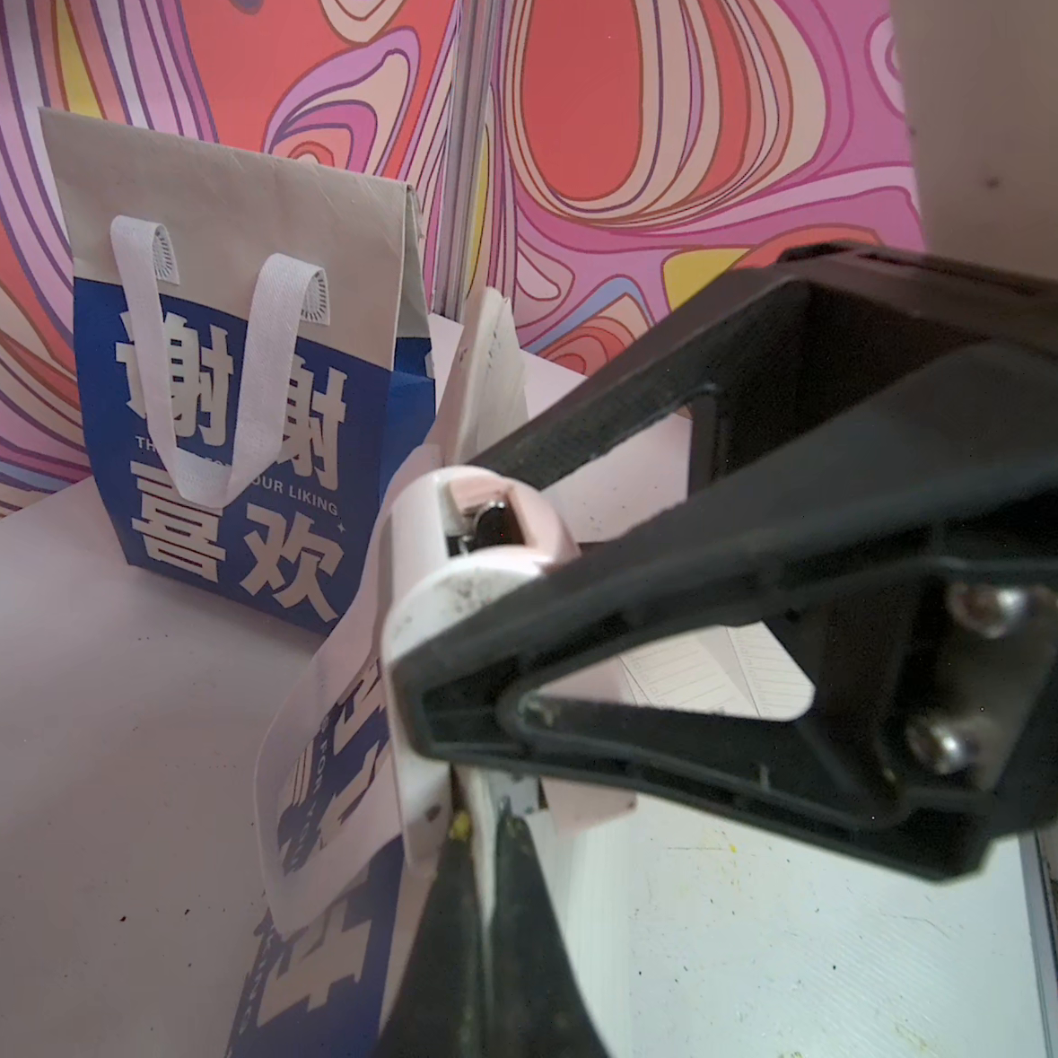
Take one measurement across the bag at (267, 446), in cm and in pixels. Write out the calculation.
Physical size ≈ 25.1 cm
Edges: (226, 147), (292, 622)
Size in the image = sqrt((292 - 226)^2 + (622 - 147)^2) = 480 px
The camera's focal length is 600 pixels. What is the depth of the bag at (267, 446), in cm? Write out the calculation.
Distance = focal length * physical size / size in the image = 600 * 25.1 / 480 = 31.4 cm
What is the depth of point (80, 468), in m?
0.516
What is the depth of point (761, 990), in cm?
30.0
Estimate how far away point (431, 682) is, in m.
0.083
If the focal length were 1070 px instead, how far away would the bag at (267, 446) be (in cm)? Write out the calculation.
Distance = focal length * physical size / size in the image = 1070 * 25.1 / 480 = 56.0 cm
